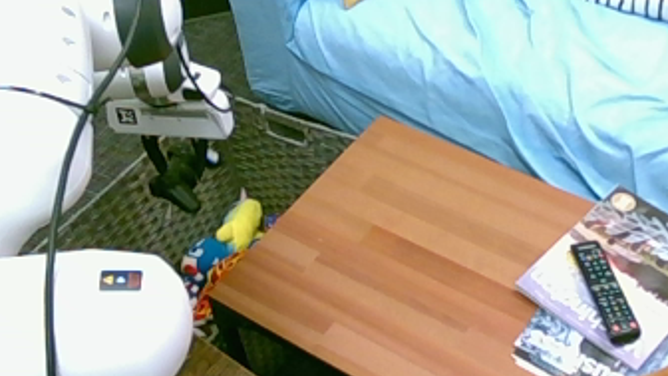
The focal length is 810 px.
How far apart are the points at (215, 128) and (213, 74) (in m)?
0.086
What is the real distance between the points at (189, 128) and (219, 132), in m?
0.049
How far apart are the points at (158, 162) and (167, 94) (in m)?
0.258
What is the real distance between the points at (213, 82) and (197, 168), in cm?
17.6
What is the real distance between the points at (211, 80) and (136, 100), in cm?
15.7
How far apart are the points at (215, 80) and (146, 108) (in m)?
0.123
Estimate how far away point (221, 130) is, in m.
1.310
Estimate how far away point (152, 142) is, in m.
1.346
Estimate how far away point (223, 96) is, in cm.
130.3
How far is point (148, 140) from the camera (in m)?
1.344
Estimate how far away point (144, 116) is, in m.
1.303
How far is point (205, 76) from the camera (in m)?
1.276
